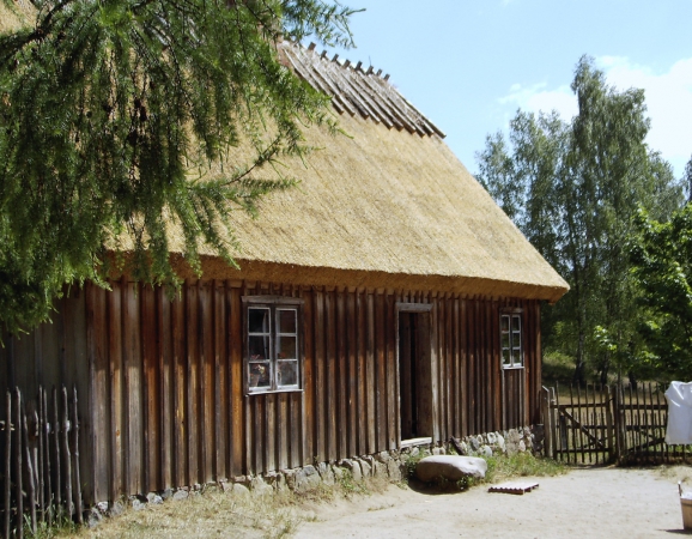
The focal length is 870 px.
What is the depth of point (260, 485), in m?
9.88
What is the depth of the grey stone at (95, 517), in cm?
814.5
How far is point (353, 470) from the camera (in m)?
11.30
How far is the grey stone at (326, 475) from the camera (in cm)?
1087.5
